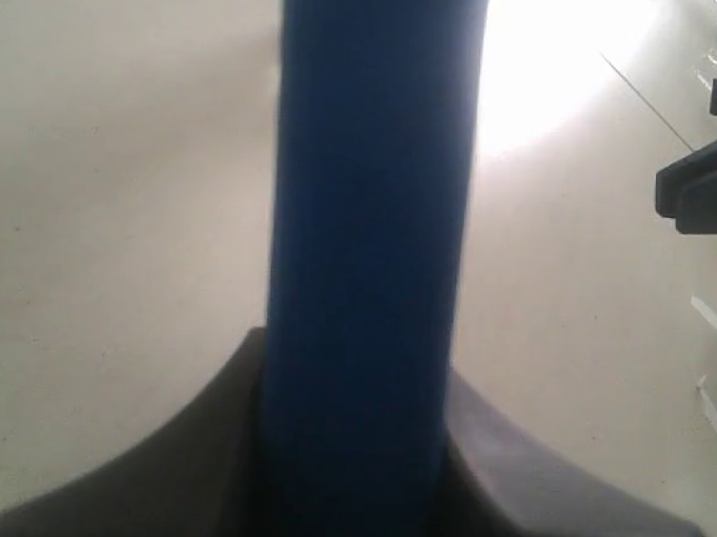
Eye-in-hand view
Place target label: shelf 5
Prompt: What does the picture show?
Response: A blurry, dark blue, elongated object is seen close up in front of a pale, shiny surface, with dark shapes at the bottom and right edges.

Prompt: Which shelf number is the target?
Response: Shelf 5

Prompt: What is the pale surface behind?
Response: The pale surface is behind the long dark blue object.

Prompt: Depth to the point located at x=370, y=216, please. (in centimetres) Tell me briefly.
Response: Roughly 7.2 cm.

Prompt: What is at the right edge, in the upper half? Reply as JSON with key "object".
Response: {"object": "dark grey or black object, partly out of view"}

